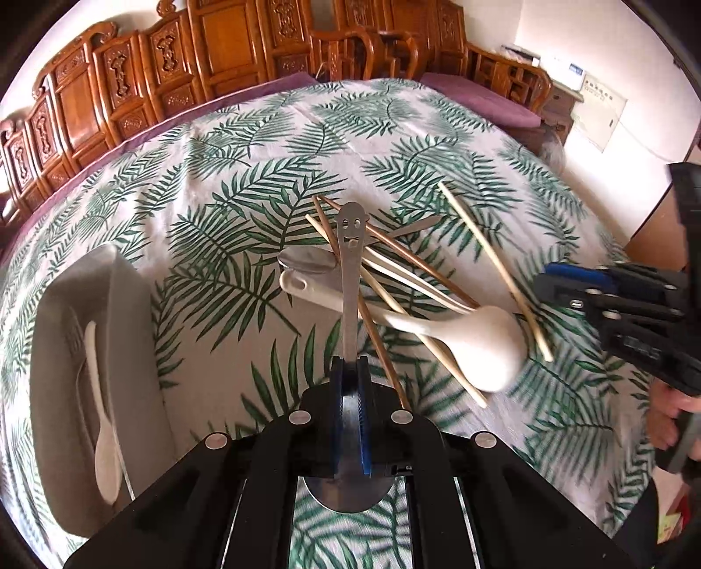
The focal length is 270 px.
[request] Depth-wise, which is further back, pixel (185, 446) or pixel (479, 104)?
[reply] Pixel (479, 104).
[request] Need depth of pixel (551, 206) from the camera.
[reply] 249 millimetres.
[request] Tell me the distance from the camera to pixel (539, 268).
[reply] 199 millimetres.
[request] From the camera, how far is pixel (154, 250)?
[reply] 205 millimetres.
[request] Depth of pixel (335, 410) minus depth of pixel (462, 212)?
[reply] -141 millimetres.
